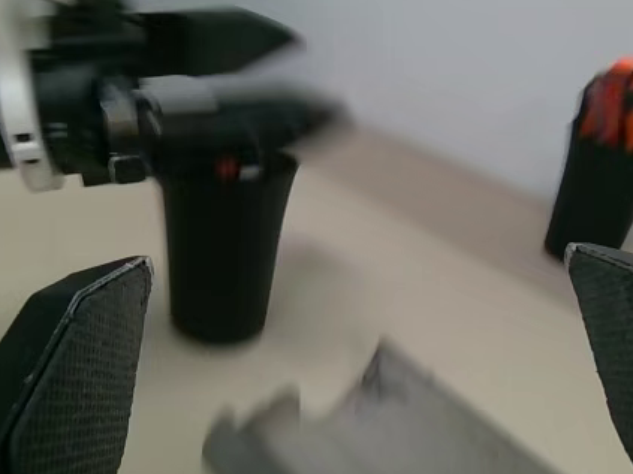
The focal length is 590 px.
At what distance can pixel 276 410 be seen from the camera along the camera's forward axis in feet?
0.93

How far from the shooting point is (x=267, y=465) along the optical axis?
0.24 m

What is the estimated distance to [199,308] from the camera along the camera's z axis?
0.34 m

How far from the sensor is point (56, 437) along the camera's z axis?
0.06m

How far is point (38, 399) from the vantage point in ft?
0.20

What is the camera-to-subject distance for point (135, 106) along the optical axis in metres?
0.22

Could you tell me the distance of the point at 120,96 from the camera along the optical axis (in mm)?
222

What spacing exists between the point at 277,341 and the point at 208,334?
45 mm

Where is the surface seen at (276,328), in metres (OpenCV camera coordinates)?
(-0.025, 0.058, 0.377)

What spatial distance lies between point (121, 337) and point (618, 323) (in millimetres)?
73

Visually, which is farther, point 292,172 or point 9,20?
point 292,172

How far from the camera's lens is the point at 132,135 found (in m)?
0.23

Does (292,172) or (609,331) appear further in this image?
(292,172)

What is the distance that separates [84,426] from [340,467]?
233mm

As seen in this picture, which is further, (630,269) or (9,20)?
(9,20)

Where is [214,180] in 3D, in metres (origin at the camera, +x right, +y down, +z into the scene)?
(-0.048, -0.027, 0.280)

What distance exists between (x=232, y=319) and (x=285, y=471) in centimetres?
12.5
